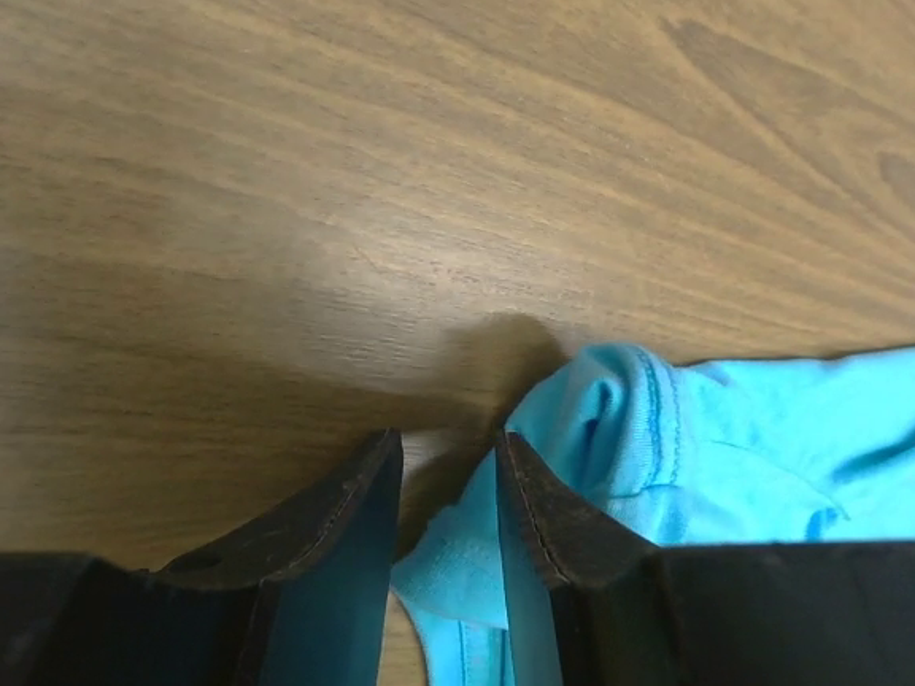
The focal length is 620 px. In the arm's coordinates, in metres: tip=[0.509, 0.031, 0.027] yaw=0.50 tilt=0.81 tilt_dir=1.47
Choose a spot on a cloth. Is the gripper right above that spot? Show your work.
Cloth: pixel (853, 448)
Going straight down, the gripper lands at: (427, 430)
Error right in the picture ~ 0.207 m
Error up in the picture ~ -0.047 m
Picture right, in the arm's axes = (cos(yaw), sin(yaw)) = (cos(0.50), sin(0.50)) = (0.878, 0.479)
Picture up, in the arm's axes = (-sin(yaw), cos(yaw)) = (-0.479, 0.878)
Move = error right * picture right + error up * picture up = 0.207 * (0.878, 0.479) + (-0.047) * (-0.479, 0.878) = (0.204, 0.058) m
New position = tip + move = (0.509, 0.031) + (0.204, 0.058) = (0.713, 0.089) m
Length of the move = sqrt(0.204**2 + 0.058**2) = 0.212 m
Lined up (within 0.02 m)? 0.212 >= 0.02, so no
